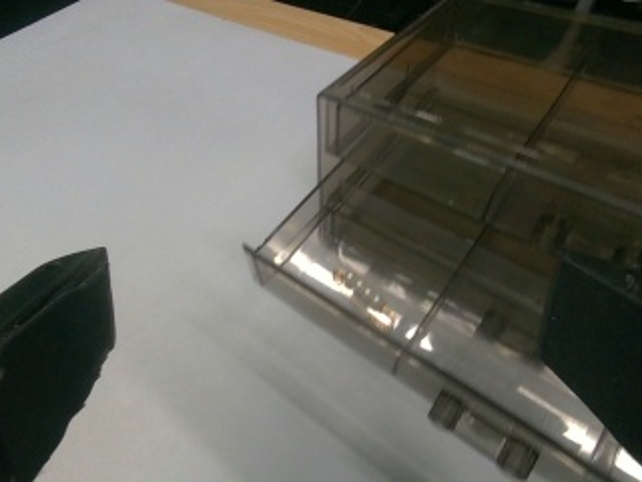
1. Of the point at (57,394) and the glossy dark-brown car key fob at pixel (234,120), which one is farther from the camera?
Glossy dark-brown car key fob not found
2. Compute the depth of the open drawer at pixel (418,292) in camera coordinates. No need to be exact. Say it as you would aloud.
Ten inches
